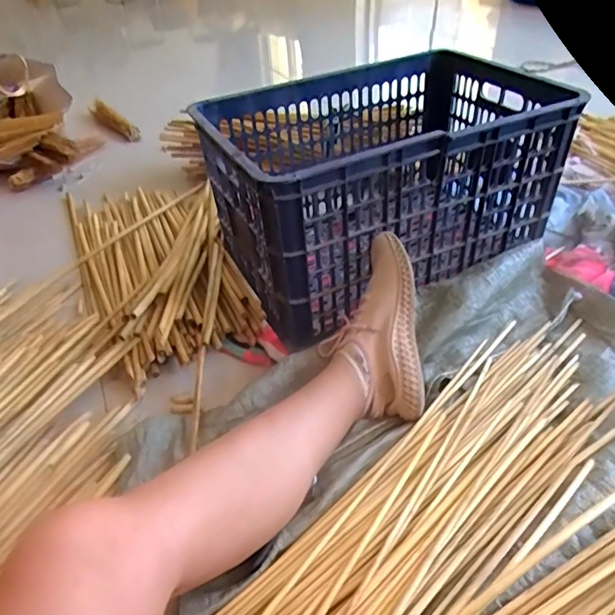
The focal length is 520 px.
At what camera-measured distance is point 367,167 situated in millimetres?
618

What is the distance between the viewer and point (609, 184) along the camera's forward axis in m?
1.080

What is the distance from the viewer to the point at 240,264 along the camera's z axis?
0.872m

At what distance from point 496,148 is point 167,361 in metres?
0.550

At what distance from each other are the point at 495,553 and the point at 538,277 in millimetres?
464

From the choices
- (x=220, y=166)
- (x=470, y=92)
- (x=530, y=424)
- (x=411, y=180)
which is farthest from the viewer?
(x=470, y=92)

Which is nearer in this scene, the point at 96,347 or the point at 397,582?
the point at 397,582

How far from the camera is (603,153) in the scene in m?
1.183

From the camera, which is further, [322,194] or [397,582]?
[322,194]

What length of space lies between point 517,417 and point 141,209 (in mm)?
837

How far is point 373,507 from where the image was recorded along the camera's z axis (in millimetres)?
541

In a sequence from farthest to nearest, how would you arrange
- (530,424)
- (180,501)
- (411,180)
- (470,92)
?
(470,92), (411,180), (530,424), (180,501)

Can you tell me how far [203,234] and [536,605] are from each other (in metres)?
0.752

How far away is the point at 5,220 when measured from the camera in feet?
4.624

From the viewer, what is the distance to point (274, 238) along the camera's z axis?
0.640m

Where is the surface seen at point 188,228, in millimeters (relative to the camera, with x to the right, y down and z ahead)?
(-226, -150, 986)

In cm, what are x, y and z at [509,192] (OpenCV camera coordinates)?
(29.4, -16.7, 75.3)

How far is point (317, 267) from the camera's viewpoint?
0.677m

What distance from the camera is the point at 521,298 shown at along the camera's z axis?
0.775m

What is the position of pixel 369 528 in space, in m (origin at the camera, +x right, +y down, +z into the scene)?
(0.062, 0.222, 0.520)

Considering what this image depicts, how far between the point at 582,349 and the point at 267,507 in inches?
18.39

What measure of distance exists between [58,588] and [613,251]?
2.822ft
